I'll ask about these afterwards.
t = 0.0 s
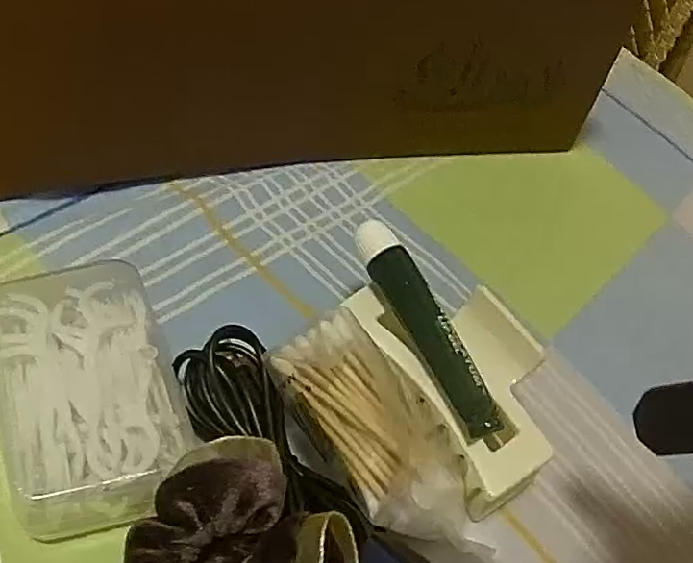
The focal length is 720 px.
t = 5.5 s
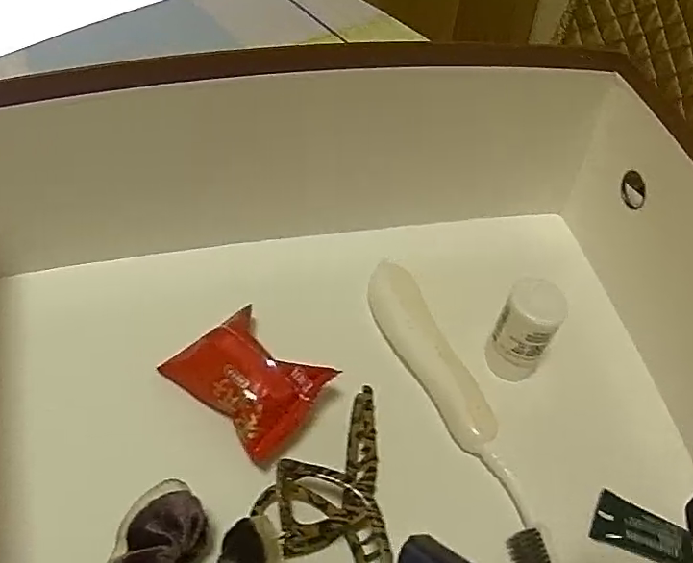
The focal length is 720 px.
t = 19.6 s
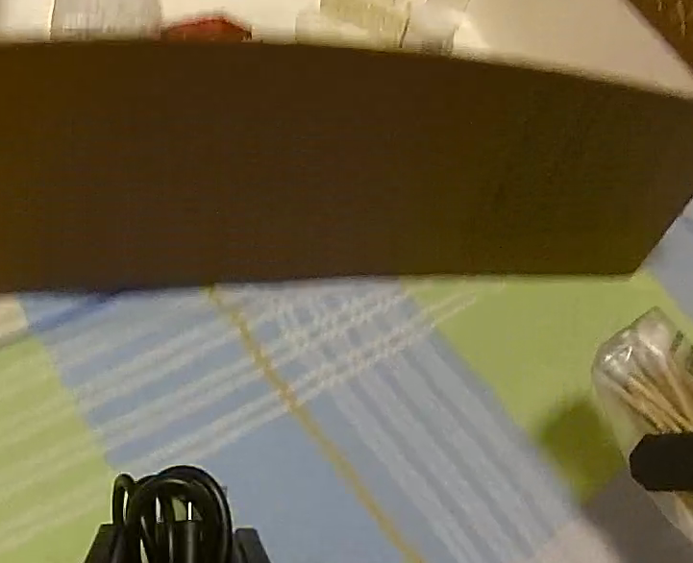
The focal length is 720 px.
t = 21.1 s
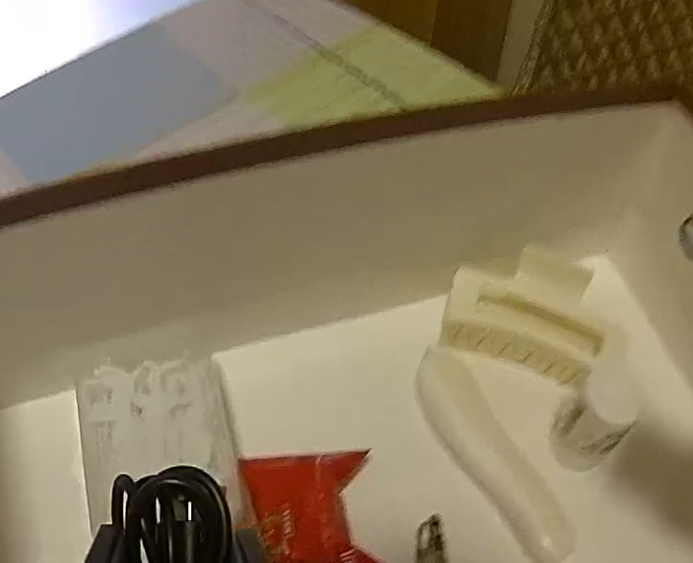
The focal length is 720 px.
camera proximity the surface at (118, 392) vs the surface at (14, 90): the surface at (118, 392)
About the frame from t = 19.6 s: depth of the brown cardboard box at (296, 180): 25 cm
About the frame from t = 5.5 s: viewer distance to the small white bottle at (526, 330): 31 cm
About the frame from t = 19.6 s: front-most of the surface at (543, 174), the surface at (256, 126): the surface at (256, 126)
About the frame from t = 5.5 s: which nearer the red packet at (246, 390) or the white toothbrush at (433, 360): the red packet
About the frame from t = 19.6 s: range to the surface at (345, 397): 27 cm
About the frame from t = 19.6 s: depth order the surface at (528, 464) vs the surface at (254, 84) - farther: the surface at (528, 464)
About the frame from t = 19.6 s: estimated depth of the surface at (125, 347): 26 cm
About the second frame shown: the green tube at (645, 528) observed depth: 29 cm
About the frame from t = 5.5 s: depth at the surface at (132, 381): 31 cm
